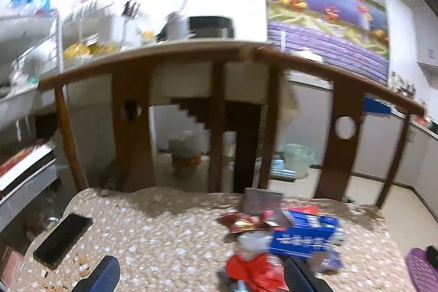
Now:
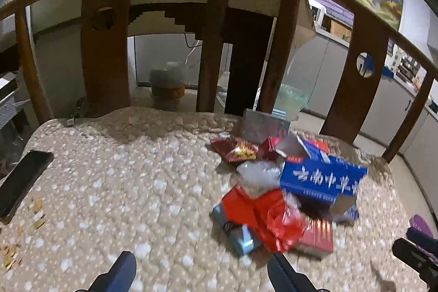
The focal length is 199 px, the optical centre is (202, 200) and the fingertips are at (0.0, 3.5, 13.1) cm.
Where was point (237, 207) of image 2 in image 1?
[235, 268]
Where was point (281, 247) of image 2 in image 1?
out of view
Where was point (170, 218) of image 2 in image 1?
[187, 276]
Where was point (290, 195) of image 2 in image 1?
[275, 257]
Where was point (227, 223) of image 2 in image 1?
[228, 279]
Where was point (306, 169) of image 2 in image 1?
[289, 235]
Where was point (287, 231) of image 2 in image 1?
[271, 283]
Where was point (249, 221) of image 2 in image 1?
[243, 277]
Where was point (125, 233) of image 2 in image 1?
[155, 285]
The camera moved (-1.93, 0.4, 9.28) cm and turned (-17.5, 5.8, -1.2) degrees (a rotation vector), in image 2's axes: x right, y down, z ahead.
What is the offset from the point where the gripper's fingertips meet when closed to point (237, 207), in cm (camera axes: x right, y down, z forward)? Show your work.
Same point in image 1: (235, 268)
Lens distortion: small
Corrected for the turn = (235, 268) rotated by (17.5, -5.8, 1.2) degrees = (213, 205)
Shift in x = 213 - 237 = -24 px
Pixels from centre = 213 - 202 = 11 px
Depth = (focal length * move right - pixels from centre * move ahead) / shift = (199 * (-1.93) - 11 * 9.28) / (-24) = (-384.07 - 102.08) / (-24) = -486.15 / (-24) = 20.3 cm
Right of the camera = (x - centre x) * depth / focal length = (237 - 202) * 20.3 / 199 = 3.6 cm
Down from the camera = (y - centre y) * depth / focal length = (207 - 200) * 20.3 / 199 = 0.7 cm
From the fingertips = (right, down, depth) - fingertips = (3.6, 0.7, 20.3) - (0.0, 3.5, 13.1) = (3.6, -2.8, 7.2) cm
Is that point where the fingertips would close? no
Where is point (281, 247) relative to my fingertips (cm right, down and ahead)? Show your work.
Same point in image 1: out of view, so can't triangulate
Depth ~ 17.9 cm
Right of the camera ~ 7.7 cm
Down from the camera ~ 4.6 cm
From the fingertips = (right, down, depth) - fingertips = (7.7, 4.6, 17.9) - (0.0, 3.5, 13.1) = (7.7, 1.1, 4.8) cm
Is that point where the fingertips would close? no
